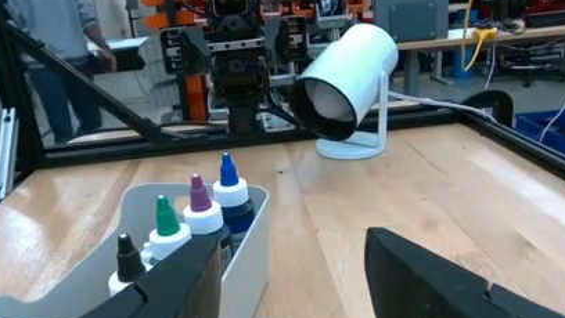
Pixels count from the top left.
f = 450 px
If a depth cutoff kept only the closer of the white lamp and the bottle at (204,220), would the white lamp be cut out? Yes.
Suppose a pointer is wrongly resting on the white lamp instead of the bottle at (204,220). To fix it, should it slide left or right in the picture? Left.
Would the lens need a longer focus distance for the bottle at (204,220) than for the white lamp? No.
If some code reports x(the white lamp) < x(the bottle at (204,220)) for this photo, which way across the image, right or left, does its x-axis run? Left.
